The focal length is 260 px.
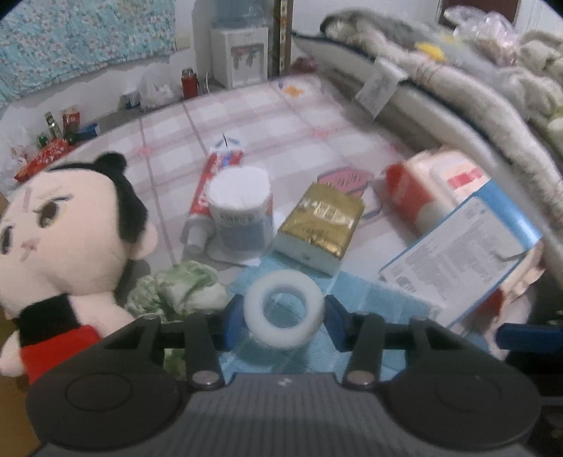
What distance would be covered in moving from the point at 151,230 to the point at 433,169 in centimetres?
25.6

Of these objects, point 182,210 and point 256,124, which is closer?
point 182,210

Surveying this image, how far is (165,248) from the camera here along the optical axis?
22.2cm

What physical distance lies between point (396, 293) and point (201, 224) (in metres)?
0.169

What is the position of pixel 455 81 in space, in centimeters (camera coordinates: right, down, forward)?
(22.1, -19.8, 23.9)

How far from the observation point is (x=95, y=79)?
1.018 m

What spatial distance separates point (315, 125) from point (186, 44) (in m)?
1.422

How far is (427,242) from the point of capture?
19.2 centimetres

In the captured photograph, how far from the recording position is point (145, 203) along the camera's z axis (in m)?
0.252

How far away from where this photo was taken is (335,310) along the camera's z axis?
11.1cm

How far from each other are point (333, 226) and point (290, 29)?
1581mm

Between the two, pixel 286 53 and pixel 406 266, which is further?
pixel 286 53

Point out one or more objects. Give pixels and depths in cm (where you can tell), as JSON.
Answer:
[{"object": "blue-and-white box", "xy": [465, 246], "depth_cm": 17.4}, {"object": "green crumpled cloth", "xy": [179, 288]}, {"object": "paper roll", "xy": [241, 214], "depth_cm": 18.4}, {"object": "white foam ring", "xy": [283, 309]}, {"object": "plush doll", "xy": [59, 239], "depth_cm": 11.9}, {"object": "gold packet", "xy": [320, 225], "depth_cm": 20.0}]

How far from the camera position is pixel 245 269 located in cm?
20.8

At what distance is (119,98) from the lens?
1.205 meters

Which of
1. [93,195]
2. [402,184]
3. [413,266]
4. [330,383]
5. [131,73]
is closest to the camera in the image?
[330,383]

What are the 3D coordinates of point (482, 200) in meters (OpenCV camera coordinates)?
(0.171, -0.030, 0.176)

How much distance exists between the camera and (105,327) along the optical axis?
0.400 feet
